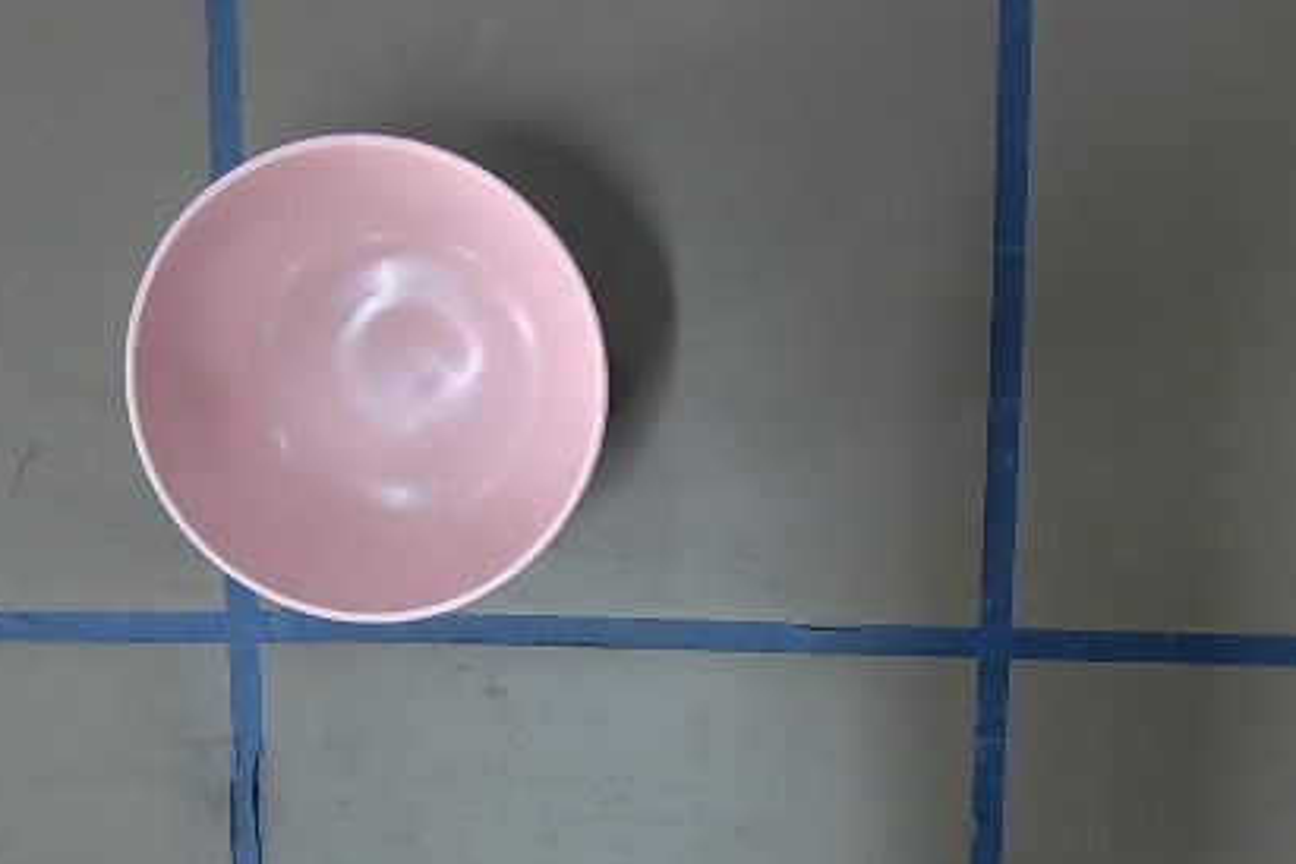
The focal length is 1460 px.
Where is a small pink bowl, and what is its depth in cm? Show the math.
Location: (367, 364)
Opposite edges: (367, 137), (367, 619)
Span in pixels = 619 − 137 = 482 px
Real span ≈ 13.4 cm
Depth = focal length × real span / span in pixels = 1460 × 13.4 / 482 = 40.6 cm
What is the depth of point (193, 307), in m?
0.420
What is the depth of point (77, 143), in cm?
45.6
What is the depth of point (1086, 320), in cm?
44.4
